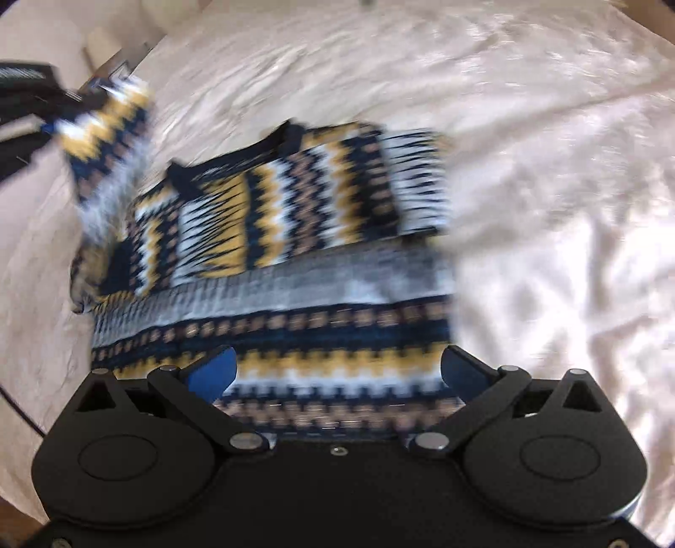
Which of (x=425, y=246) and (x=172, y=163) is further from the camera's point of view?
(x=172, y=163)

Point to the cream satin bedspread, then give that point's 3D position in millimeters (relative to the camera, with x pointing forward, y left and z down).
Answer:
(549,190), at (209, -170, -72)

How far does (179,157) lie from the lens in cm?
38.3

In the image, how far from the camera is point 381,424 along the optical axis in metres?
0.176

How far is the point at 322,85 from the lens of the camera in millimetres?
362

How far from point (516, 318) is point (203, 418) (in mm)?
189

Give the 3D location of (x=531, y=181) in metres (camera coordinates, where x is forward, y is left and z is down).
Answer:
(0.218, -0.158, -0.081)

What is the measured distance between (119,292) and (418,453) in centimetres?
35.7

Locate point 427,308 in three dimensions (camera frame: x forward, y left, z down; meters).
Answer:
(0.197, -0.055, 0.019)

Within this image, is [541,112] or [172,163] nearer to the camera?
[541,112]

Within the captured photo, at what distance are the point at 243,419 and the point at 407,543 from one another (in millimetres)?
192

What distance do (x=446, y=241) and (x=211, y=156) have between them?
30.9 centimetres

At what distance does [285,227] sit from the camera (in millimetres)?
261

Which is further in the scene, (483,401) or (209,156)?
(209,156)

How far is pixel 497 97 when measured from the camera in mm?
275

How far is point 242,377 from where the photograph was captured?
0.211 meters

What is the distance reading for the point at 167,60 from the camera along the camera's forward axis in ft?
2.399

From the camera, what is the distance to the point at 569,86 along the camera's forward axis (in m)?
0.254
